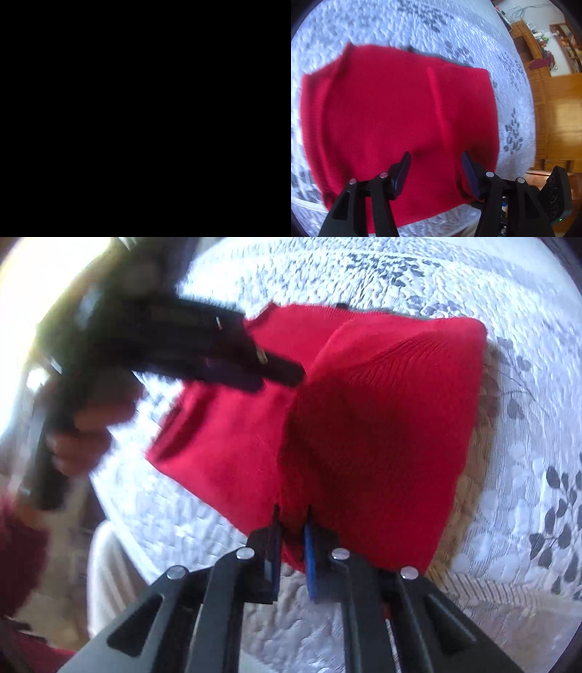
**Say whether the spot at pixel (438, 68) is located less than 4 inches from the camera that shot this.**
no

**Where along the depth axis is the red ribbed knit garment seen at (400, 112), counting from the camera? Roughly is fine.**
approximately 6 inches

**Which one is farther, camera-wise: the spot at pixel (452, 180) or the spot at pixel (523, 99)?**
the spot at pixel (523, 99)

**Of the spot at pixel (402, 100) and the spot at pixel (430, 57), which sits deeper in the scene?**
the spot at pixel (430, 57)

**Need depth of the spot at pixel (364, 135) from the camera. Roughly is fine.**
approximately 5 inches

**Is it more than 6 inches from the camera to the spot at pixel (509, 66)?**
yes

